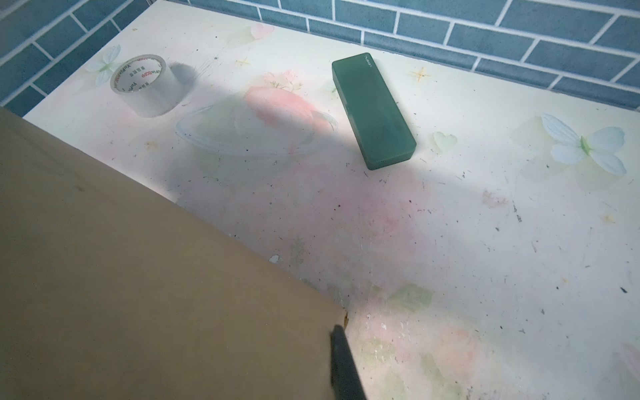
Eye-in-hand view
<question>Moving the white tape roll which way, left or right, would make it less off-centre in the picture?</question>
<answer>right</answer>
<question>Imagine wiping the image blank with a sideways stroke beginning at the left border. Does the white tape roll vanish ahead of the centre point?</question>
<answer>yes</answer>
